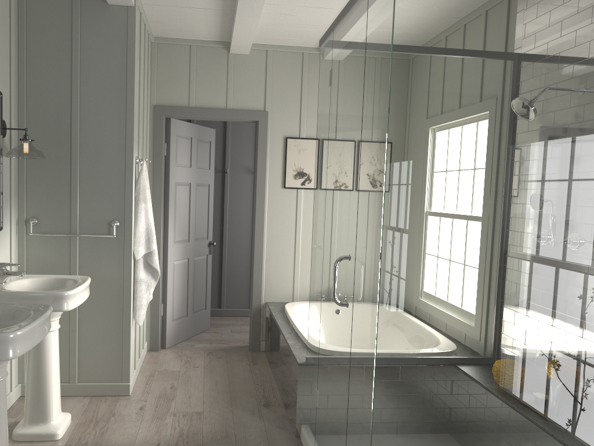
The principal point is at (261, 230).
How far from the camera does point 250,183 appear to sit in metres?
5.95

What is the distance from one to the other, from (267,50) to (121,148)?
1796 mm

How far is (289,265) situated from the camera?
474 centimetres

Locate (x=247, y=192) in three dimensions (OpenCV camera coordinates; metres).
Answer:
(-0.16, -0.45, 5.96)

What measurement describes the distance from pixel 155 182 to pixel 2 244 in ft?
5.18

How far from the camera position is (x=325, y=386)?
260cm

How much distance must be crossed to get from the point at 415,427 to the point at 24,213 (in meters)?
2.81

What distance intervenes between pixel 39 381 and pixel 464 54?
2.76 meters

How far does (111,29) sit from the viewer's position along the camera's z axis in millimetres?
3442

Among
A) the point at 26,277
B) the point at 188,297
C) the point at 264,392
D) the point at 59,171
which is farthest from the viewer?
the point at 188,297

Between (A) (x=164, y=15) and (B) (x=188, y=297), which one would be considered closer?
(A) (x=164, y=15)

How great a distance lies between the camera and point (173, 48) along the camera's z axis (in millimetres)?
4480

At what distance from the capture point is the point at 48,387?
118 inches

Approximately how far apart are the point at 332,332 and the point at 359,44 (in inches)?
52.1

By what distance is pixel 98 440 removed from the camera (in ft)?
9.81

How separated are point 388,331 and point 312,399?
47.7 inches

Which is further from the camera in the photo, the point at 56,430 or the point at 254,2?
the point at 254,2

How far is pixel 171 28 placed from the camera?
4208 millimetres

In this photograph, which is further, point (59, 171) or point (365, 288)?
point (59, 171)

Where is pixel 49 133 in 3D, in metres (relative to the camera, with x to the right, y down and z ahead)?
(-1.43, -0.65, 3.45)

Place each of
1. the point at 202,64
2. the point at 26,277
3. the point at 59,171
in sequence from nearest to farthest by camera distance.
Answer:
the point at 26,277, the point at 59,171, the point at 202,64

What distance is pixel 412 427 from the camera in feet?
6.23

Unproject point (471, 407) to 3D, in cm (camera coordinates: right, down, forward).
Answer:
(79, 66, 192)
